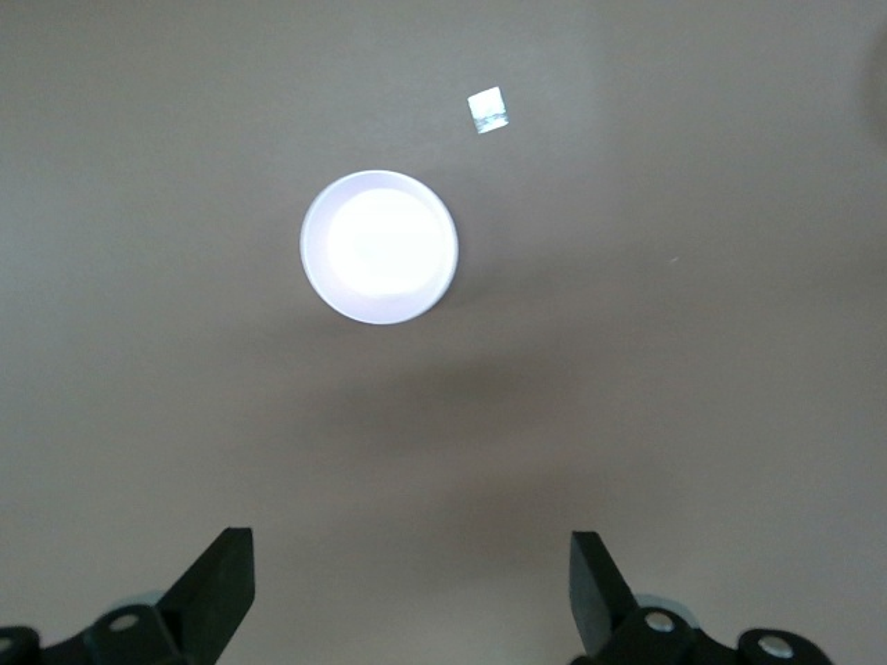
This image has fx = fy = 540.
- Determine the physical width of the tiny pale scrap. (in m) Answer in JSON.
- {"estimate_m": 0.029}
